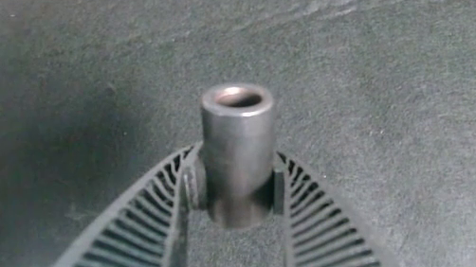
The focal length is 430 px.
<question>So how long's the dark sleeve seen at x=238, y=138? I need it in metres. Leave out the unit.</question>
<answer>0.042</answer>
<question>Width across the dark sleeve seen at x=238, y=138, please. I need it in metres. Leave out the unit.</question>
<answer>0.020</answer>
